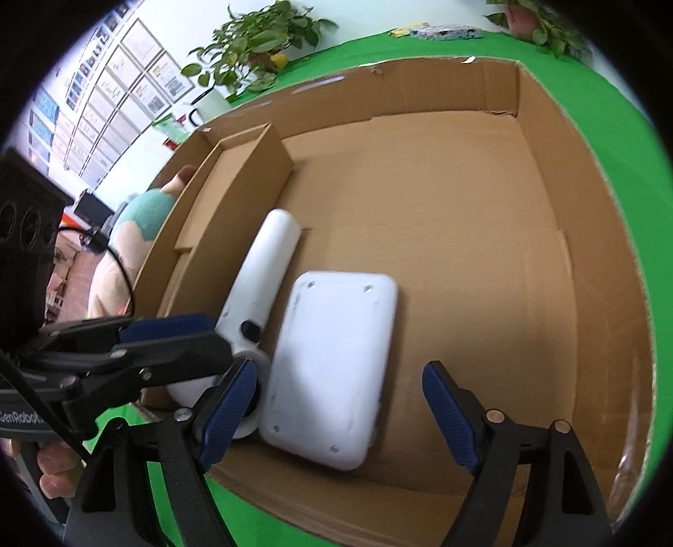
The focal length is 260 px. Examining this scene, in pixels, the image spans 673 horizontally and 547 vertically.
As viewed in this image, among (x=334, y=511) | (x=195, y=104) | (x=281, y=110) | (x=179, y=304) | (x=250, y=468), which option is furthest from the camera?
(x=195, y=104)

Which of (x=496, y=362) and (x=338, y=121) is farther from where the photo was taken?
(x=338, y=121)

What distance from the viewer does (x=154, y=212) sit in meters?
0.174

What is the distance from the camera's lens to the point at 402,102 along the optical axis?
19.7 cm

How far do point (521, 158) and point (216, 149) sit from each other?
271 millimetres

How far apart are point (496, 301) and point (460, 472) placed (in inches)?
3.47

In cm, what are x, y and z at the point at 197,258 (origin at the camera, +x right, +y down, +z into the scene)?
(-8.7, -2.0, 14.1)

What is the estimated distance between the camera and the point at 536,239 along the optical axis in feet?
0.390

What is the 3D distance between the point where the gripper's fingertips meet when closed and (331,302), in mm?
31

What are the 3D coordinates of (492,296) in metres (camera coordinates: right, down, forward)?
(0.080, 0.003, 0.119)

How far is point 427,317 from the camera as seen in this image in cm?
12.9

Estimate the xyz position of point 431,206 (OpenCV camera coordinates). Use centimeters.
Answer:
(6.0, -5.5, 15.6)

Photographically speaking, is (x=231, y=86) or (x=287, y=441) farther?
(x=231, y=86)

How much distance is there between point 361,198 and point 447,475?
0.596 feet

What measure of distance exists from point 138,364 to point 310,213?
6.27 inches

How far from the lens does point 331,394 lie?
0.108m

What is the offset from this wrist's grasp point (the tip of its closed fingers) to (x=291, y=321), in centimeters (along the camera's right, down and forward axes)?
(-2.6, -2.1, 0.2)

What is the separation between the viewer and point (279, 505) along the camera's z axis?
0.211 ft

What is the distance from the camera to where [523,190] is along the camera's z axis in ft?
0.438

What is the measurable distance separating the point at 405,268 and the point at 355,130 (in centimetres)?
17.1

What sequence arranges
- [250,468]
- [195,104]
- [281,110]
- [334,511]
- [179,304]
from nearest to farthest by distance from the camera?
[334,511], [250,468], [179,304], [281,110], [195,104]

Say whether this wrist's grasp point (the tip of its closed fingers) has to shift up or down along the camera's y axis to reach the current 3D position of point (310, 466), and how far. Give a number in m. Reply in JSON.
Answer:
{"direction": "down", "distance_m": 0.055}

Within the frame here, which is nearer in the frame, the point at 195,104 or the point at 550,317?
the point at 550,317

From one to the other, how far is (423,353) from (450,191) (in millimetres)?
109

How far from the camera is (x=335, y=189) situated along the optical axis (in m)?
0.195

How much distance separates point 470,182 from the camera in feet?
0.497

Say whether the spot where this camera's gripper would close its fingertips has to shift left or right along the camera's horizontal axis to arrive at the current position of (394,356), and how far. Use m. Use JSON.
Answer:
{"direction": "right", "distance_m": 0.027}
